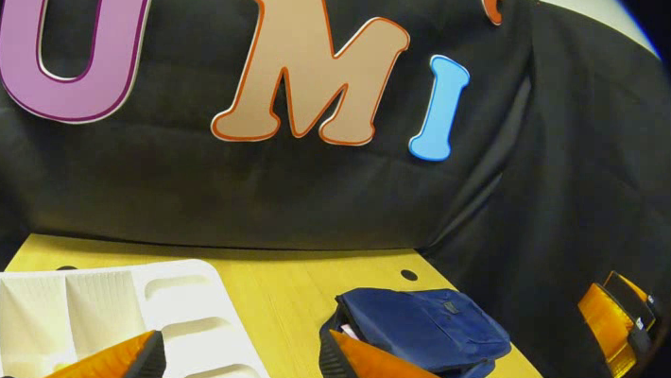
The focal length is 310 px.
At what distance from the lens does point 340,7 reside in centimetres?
37.4

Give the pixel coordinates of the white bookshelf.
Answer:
(96,335)

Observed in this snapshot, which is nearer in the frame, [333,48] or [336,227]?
[333,48]

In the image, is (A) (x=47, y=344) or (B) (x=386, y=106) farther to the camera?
(B) (x=386, y=106)

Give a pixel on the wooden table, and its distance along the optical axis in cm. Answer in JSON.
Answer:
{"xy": [294, 279], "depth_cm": 61.4}

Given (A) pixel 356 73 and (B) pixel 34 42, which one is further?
(A) pixel 356 73

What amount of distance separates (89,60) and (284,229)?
47.0cm

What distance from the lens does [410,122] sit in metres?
0.576

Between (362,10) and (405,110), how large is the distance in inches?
8.86

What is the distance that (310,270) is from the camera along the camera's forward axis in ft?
2.169

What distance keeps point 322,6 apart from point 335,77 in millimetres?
127

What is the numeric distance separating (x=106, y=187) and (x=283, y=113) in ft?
1.006

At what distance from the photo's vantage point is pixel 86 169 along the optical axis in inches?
13.21

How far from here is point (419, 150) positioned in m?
0.628

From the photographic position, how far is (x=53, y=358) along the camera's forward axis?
7.66 inches

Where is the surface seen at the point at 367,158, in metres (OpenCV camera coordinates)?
(0.061, -0.065, 0.569)

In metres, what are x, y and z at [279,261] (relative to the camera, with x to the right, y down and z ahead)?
(-0.121, 0.184, 0.649)

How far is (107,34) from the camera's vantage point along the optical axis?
0.243 metres

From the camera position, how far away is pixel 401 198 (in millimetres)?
680
